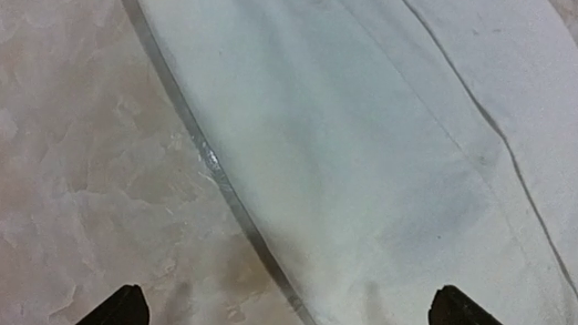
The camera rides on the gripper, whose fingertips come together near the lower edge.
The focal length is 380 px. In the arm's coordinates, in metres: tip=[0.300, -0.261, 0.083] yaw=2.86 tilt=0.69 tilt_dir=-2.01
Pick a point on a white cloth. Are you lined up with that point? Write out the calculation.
White cloth: at (399, 109)
Going straight down, the gripper lands at: (266, 269)
Gap right in the picture ~ 0.069 m
Gap up in the picture ~ 0.081 m
Picture right, in the arm's axes = (cos(yaw), sin(yaw)) = (cos(2.86), sin(2.86)) = (-0.961, 0.278)
Picture up, in the arm's axes = (-sin(yaw), cos(yaw)) = (-0.278, -0.961)
Move = gap right * picture right + gap up * picture up = 0.069 * (-0.961, 0.278) + 0.081 * (-0.278, -0.961) = (-0.089, -0.059) m
New position = tip + move = (0.300, -0.261) + (-0.089, -0.059) = (0.211, -0.320) m
Distance to move = sqrt((-0.089)**2 + (-0.059)**2) = 0.107 m
Lined up (within 0.02 m)? 0.107 >= 0.02, so no
